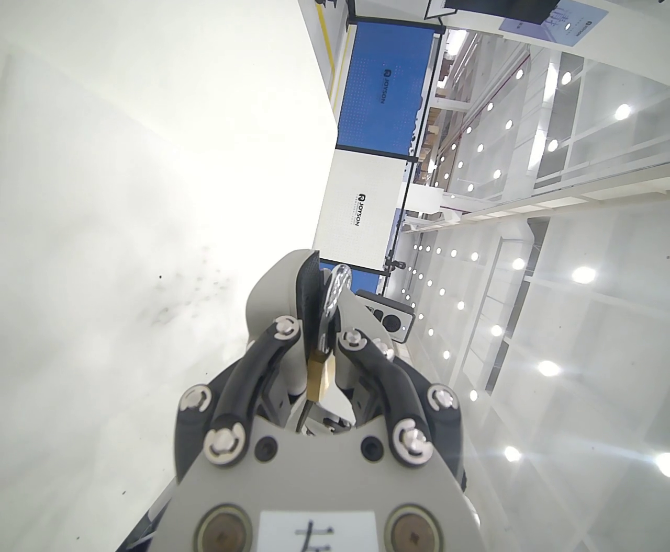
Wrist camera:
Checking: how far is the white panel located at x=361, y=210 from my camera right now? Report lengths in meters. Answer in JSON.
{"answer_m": 3.01}

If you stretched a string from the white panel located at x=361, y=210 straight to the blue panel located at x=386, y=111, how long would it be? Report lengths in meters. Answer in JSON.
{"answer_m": 1.12}

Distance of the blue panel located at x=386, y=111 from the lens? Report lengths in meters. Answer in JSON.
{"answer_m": 2.75}

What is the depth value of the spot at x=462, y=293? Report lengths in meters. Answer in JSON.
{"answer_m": 6.01}

